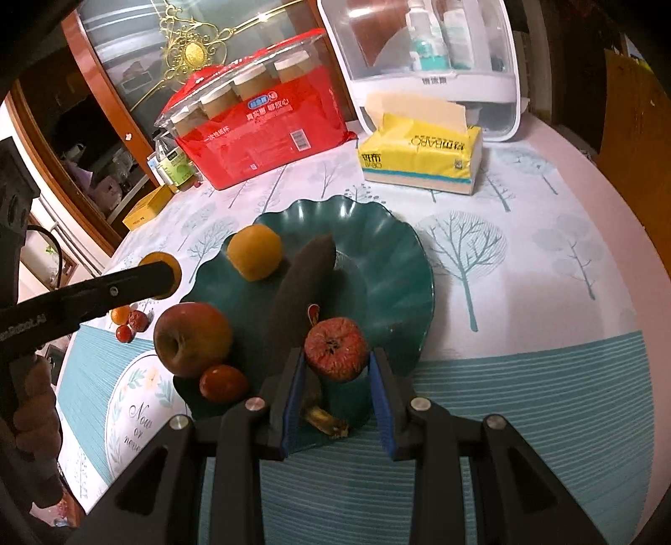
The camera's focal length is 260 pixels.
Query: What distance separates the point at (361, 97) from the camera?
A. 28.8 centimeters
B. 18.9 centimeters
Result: A
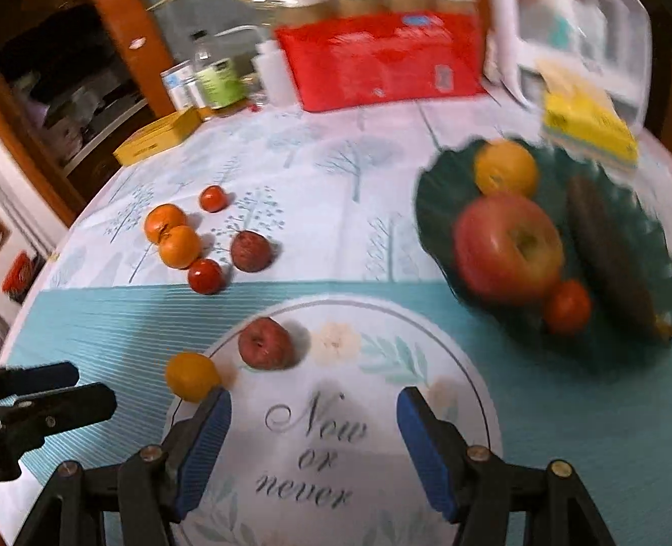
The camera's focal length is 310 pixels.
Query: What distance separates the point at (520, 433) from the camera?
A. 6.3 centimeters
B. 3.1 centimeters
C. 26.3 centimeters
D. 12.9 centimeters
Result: D
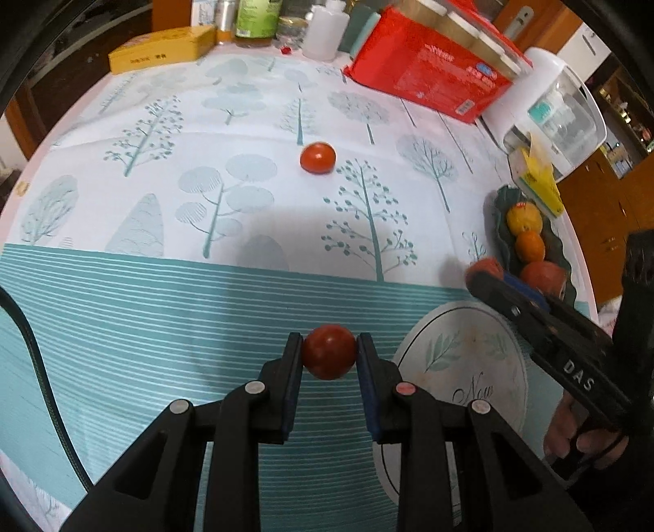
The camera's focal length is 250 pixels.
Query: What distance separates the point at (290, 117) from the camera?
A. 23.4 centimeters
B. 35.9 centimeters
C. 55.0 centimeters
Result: A
